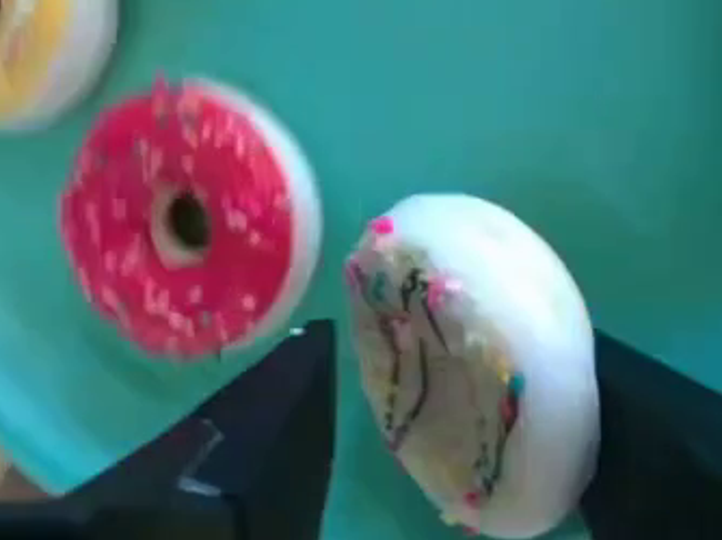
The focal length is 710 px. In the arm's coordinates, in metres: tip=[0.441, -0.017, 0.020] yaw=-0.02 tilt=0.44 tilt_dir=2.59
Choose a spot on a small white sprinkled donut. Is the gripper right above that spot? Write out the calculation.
Small white sprinkled donut: pixel (474, 361)
Going straight down, the gripper lands at: (458, 362)
Gap right in the picture ≈ 0.008 m
Gap up in the picture ≈ 0.008 m
Picture right, in the arm's axes = (cos(yaw), sin(yaw)) = (cos(-0.02), sin(-0.02)) = (1.000, -0.020)
Picture up, in the arm's axes = (-sin(yaw), cos(yaw)) = (0.020, 1.000)
Move = gap right * picture right + gap up * picture up = 0.008 * (1.000, -0.020) + 0.008 * (0.020, 1.000) = (0.008, 0.008) m
New position = tip + move = (0.441, -0.017) + (0.008, 0.008) = (0.449, -0.009) m
Length of the move = sqrt(0.008^2 + 0.008^2) = 0.011 m
Lined up (within 0.02 m)? 0.011 < 0.02, so yes
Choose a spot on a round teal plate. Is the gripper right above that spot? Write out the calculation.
Round teal plate: pixel (718, 111)
Going straight down, the gripper lands at: (458, 362)
Gap right in the picture ≈ 0.035 m
Gap up in the picture ≈ 0.039 m
Picture right, in the arm's axes = (cos(yaw), sin(yaw)) = (cos(-0.02), sin(-0.02)) = (1.000, -0.020)
Picture up, in the arm's axes = (-sin(yaw), cos(yaw)) = (0.020, 1.000)
Move = gap right * picture right + gap up * picture up = 0.035 * (1.000, -0.020) + 0.039 * (0.020, 1.000) = (0.036, 0.038) m
New position = tip + move = (0.441, -0.017) + (0.036, 0.038) = (0.477, 0.021) m
Length of the move = sqrt(0.036^2 + 0.038^2) = 0.052 m
Lined up (within 0.02 m)? 0.052 >= 0.02, so no
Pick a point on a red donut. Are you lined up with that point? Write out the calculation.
Red donut: pixel (182, 223)
Going straight down, the gripper lands at: (458, 362)
Gap right in the picture ≈ -0.053 m
Gap up in the picture ≈ 0.020 m
Picture right, in the arm's axes = (cos(yaw), sin(yaw)) = (cos(-0.02), sin(-0.02)) = (1.000, -0.020)
Picture up, in the arm's axes = (-sin(yaw), cos(yaw)) = (0.020, 1.000)
Move = gap right * picture right + gap up * picture up = -0.053 * (1.000, -0.020) + 0.020 * (0.020, 1.000) = (-0.053, 0.021) m
New position = tip + move = (0.441, -0.017) + (-0.053, 0.021) = (0.388, 0.004) m
Length of the move = sqrt((-0.053)^2 + 0.021^2) = 0.057 m
Lined up (within 0.02 m)? 0.057 >= 0.02, so no
